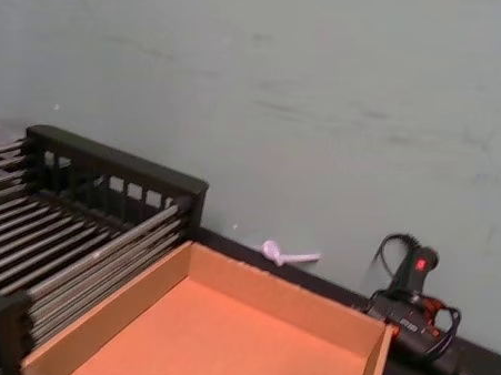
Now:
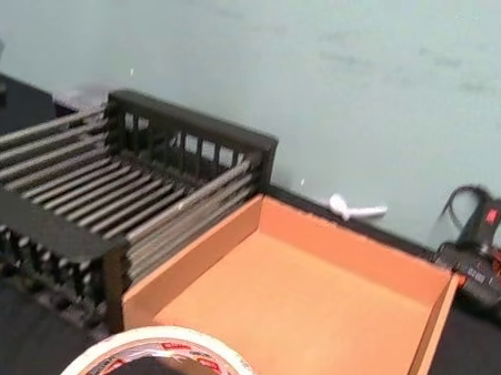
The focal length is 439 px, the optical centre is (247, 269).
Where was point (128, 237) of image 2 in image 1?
[30, 293]
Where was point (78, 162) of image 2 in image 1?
out of view
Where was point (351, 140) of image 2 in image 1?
[283, 186]
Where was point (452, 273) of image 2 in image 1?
[386, 324]
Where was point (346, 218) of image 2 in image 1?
[279, 263]
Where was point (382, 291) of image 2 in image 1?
[317, 342]
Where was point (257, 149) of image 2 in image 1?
[186, 193]
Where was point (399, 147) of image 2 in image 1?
[330, 194]
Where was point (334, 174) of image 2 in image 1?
[267, 220]
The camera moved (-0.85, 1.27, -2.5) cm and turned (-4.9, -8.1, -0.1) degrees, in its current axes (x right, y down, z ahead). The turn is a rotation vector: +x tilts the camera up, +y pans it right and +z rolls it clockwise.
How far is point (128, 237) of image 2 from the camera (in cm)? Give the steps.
Same point in image 1: (30, 293)
Lens distortion: small
With the camera's turn undone = (30, 293) rotated by (4.9, 8.1, 0.1) degrees = (103, 255)
Parallax in x = 103 - 128 = -25 px
Pixels from centre = 103 - 247 = -144 px
Depth = (focal length · move right - pixels from centre · move ahead) / parallax = (439 · (-0.85) - (-144) · (-2.5)) / (-25) = (-373.15 - 360) / (-25) = -733.15 / (-25) = 29.3 cm
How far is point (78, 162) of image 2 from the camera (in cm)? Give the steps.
Same point in image 1: out of view, so can't triangulate
Depth ≈ 49.0 cm
